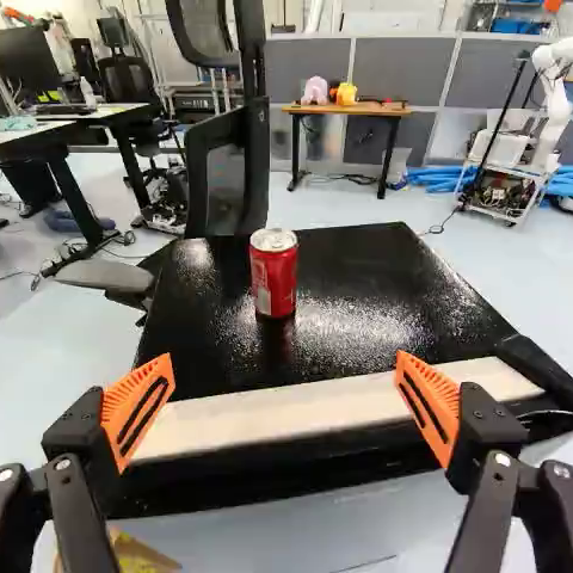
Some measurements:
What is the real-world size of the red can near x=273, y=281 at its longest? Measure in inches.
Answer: Around 4.4 in
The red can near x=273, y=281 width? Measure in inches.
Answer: Around 2.1 in
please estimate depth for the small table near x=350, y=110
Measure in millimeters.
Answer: Around 2256 mm
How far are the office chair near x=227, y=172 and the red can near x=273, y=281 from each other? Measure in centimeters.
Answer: Around 42.6 cm
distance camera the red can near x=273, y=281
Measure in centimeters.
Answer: Around 33.4 cm
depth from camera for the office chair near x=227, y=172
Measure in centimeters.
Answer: Around 64.4 cm
